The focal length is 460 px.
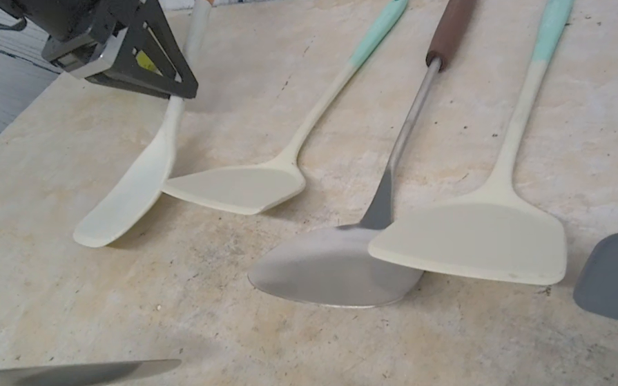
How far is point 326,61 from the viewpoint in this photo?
0.461 m

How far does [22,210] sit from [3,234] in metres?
0.029

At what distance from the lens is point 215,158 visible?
417 millimetres

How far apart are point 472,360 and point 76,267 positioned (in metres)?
0.318

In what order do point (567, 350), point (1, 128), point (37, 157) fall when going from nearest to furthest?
point (567, 350)
point (37, 157)
point (1, 128)

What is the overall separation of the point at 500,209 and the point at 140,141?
1.168 ft

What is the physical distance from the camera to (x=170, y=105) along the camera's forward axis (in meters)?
0.419

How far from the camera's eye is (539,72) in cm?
34.2

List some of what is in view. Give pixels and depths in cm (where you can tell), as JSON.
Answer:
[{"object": "steel turner", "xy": [331, 272], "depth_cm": 26.2}, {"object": "cream turner", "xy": [476, 247], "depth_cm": 23.0}, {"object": "steel blade", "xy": [59, 377]}, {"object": "cream spatula", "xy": [239, 186], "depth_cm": 33.3}]

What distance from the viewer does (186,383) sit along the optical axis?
27.1 centimetres

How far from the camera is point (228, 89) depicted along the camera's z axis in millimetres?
488

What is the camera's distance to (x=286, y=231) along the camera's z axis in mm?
329

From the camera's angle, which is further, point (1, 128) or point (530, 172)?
point (1, 128)

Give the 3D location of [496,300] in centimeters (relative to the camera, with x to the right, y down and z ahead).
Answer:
(10.0, 5.4, 24.2)

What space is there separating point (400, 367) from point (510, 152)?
150mm

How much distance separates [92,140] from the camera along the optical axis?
0.517 m

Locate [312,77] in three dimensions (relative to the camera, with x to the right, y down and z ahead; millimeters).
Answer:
(3, -94, 450)

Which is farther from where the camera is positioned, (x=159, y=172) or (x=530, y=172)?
(x=159, y=172)
